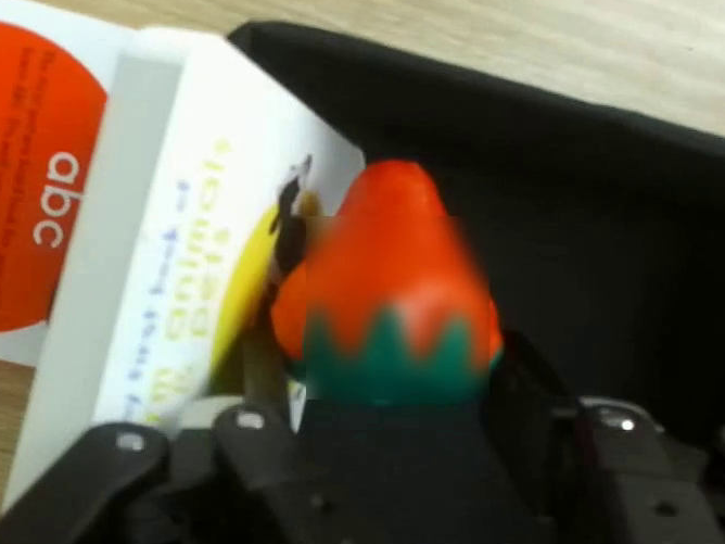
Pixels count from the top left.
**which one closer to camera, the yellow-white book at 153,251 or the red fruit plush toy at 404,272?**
yellow-white book

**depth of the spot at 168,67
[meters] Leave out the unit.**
0.110

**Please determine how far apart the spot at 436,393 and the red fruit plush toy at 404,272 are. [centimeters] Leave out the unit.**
2.3

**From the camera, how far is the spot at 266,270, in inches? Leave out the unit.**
6.3

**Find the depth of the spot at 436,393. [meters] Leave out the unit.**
0.148

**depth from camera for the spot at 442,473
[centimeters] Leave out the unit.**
24.2

